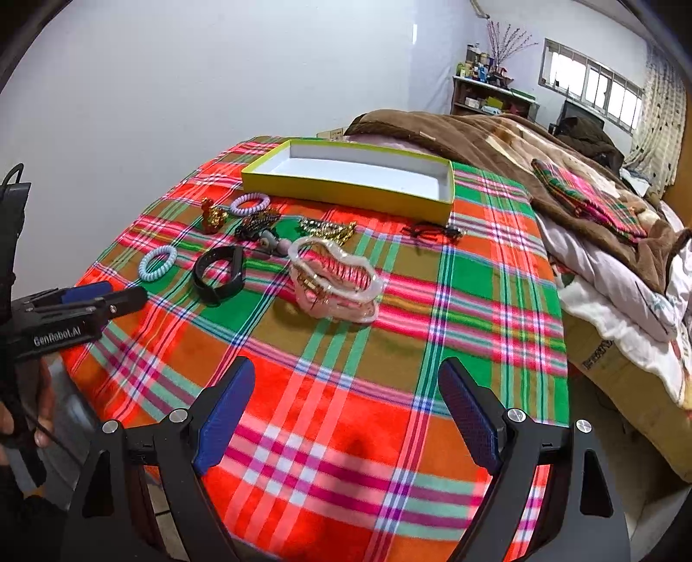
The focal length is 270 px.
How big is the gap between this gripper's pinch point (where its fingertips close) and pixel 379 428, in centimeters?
5.9

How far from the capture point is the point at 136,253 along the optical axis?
262mm

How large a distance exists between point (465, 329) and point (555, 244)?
0.403 metres

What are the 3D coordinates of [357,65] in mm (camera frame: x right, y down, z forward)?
(66, -1172, 1018)

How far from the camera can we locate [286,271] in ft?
0.787

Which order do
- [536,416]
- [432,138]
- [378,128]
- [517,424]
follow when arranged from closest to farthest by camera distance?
1. [517,424]
2. [536,416]
3. [432,138]
4. [378,128]

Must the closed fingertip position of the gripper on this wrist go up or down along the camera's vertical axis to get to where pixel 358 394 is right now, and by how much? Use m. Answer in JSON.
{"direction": "down", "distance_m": 0.032}

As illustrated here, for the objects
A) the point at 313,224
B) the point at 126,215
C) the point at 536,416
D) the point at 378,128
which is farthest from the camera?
the point at 126,215

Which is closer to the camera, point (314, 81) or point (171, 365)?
point (171, 365)

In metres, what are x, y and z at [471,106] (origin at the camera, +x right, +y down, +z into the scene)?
(1.100, -1.587, 1.698)

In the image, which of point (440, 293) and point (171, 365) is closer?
point (171, 365)

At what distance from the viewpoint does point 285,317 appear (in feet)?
0.674

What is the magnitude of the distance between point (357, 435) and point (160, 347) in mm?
170

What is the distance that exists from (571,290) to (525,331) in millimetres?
362

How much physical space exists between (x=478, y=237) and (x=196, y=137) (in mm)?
992

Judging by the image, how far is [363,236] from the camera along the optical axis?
10.75 inches

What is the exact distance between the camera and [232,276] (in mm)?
217

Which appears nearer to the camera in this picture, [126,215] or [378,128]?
[378,128]

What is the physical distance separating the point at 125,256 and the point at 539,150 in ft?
3.887

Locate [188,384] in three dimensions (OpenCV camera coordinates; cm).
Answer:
(-11.5, 6.9, 16.3)

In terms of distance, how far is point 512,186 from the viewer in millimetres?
385

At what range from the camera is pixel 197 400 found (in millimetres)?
78

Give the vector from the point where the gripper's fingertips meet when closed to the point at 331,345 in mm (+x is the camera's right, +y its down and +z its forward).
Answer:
(-10, 3, 62)

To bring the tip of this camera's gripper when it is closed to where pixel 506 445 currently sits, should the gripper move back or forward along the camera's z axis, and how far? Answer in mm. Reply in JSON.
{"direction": "back", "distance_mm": 69}

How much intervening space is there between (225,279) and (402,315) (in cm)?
16.3

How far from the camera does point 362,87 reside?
114.0cm

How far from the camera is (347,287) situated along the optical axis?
0.190 m
